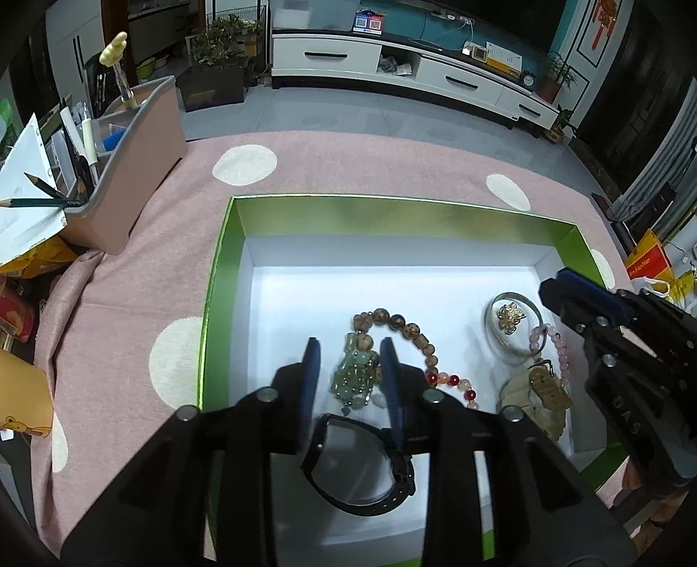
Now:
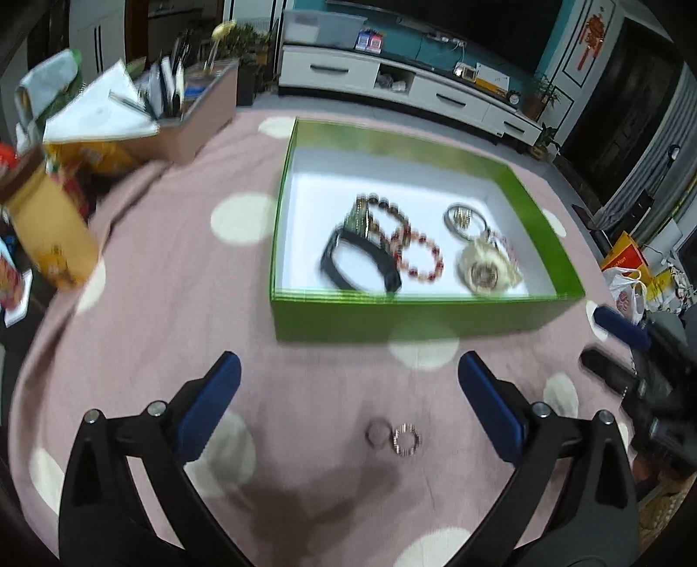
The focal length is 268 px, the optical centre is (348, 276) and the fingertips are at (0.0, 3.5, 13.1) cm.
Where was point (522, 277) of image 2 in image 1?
[570, 403]
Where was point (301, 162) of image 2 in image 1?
[262, 255]
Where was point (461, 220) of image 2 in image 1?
[509, 321]
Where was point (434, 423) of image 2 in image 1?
out of view
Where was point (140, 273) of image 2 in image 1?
[93, 436]
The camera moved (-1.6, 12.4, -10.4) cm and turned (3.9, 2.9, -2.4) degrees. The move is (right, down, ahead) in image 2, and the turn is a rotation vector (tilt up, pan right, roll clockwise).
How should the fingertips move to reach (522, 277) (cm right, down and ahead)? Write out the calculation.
Same point in image 1: (570, 403)
Lens distortion: too large to triangulate
Depth by eye ≈ 25.5 cm
Right of the camera ≈ 19.5 cm
Down from the camera ≈ 0.1 cm
Offset = (right, down, depth) - fingertips = (19.5, 0.1, 25.5) - (0.0, 3.5, 13.1) = (19.5, -3.4, 12.4) cm
Would the fingertips close on that exact spot? no
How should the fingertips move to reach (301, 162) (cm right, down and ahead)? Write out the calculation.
Same point in image 1: (262, 255)
Lens distortion: too large to triangulate
Depth by eye ≈ 28.3 cm
Right of the camera ≈ -5.3 cm
Down from the camera ≈ -13.0 cm
Offset = (right, down, depth) - fingertips = (-5.3, -13.0, 28.3) - (0.0, 3.5, 13.1) = (-5.3, -16.5, 15.2) cm
Would the fingertips close on that exact spot? no
